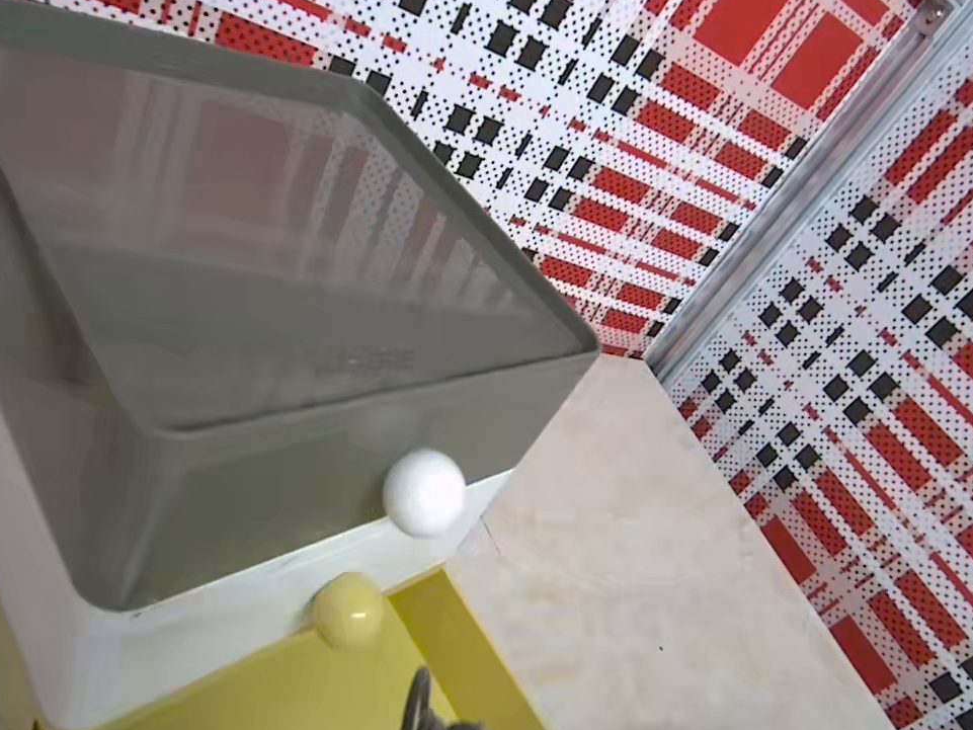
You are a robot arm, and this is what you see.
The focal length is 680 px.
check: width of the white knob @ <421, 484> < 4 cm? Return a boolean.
true
